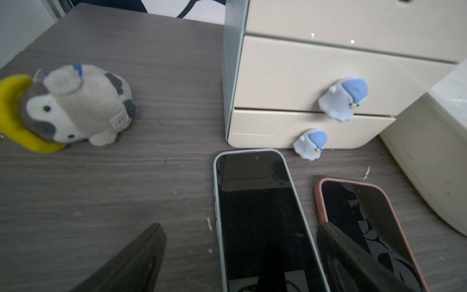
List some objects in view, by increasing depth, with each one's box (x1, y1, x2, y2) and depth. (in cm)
1. white drawer box: [234, 36, 455, 116], 11.1 cm
2. gray plush toy: [20, 64, 136, 146], 11.7 cm
3. blue white bird figurine: [318, 77, 368, 122], 12.4 cm
4. smartphone: [213, 149, 329, 292], 12.8 cm
5. white drawer box: [228, 109, 395, 148], 15.1 cm
6. smartphone: [315, 178, 429, 292], 15.5 cm
7. blue white bird figurine: [293, 129, 327, 161], 16.2 cm

